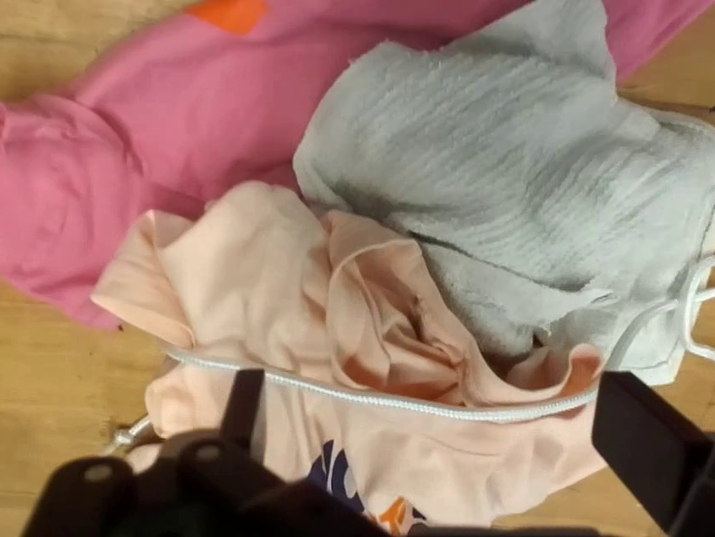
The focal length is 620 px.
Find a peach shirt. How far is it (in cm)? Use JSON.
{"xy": [272, 269], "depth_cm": 27.6}
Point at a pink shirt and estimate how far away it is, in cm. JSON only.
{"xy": [45, 186], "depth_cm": 33.7}
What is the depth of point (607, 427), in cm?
15.4
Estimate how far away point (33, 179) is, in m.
0.34
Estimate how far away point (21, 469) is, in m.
0.43
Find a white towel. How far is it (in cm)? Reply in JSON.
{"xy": [499, 161], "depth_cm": 27.6}
